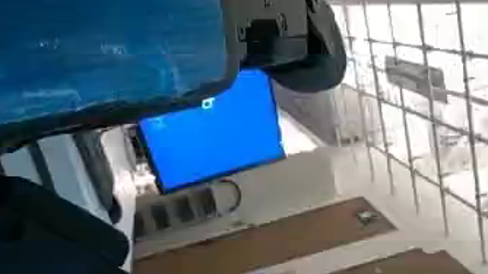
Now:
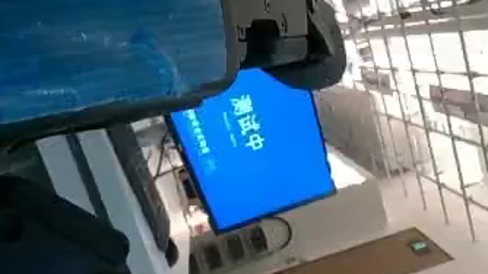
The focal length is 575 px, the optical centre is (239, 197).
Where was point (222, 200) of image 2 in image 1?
[171, 160]
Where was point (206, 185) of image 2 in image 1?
[154, 145]
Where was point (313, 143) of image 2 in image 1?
[265, 107]
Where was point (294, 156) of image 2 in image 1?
[245, 118]
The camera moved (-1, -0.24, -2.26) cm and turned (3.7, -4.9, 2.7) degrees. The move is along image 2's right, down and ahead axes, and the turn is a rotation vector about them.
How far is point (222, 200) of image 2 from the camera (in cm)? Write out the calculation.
Same point in image 1: (171, 160)
Lens distortion: small
Corrected for the turn = (171, 160) rotated by (-3.7, 4.9, -2.7) degrees = (220, 199)
Shift in x = 220 − 222 = -2 px, too small to triangulate
Depth by eye ≈ 144.9 cm
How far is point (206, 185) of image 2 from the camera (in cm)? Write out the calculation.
Same point in image 1: (154, 145)
Lens distortion: small
Corrected for the turn = (154, 145) rotated by (-3.7, 4.9, -2.7) degrees = (203, 185)
Shift in x = 203 − 206 = -3 px, too small to triangulate
Depth by eye ≈ 143.1 cm
